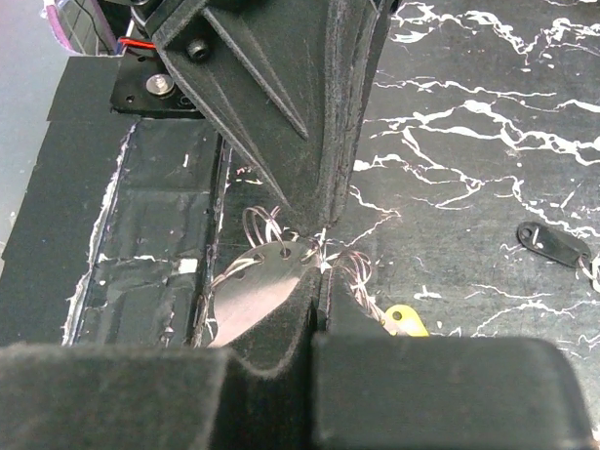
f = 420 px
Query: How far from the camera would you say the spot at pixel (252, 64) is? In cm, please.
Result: 13.3 cm
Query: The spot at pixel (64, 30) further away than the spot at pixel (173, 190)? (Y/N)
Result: Y
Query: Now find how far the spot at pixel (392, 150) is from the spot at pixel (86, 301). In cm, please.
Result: 21.9 cm
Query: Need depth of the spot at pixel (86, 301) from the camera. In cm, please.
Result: 26.2 cm
